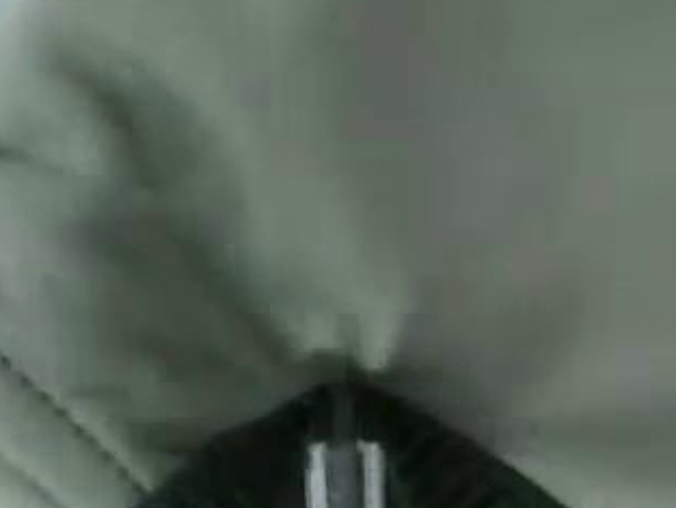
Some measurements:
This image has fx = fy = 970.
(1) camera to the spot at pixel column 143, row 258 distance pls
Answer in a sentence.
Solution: Seen from the camera, the spot at pixel column 143, row 258 lies at a depth of 4.1 in.
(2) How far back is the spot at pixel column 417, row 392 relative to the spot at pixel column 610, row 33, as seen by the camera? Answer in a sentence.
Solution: Relative to the spot at pixel column 610, row 33, the spot at pixel column 417, row 392 is further back by 0.8 in.
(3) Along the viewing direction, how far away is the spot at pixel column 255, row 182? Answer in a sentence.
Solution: From the viewpoint of this photo, the spot at pixel column 255, row 182 is 4.0 in away.
